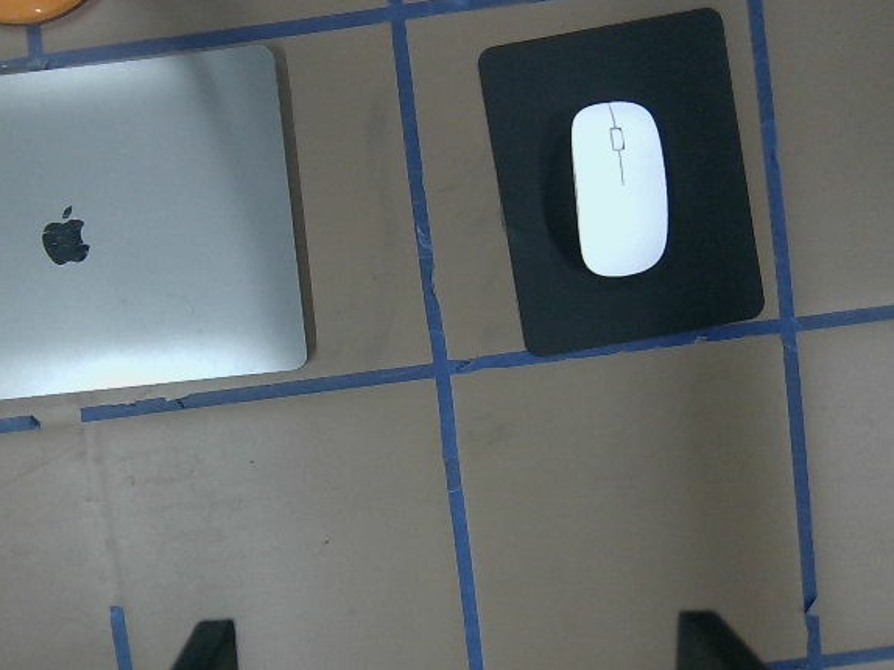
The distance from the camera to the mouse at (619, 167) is 463 mm.
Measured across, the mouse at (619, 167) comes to 59 mm.
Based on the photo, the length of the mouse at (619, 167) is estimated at 113 mm.
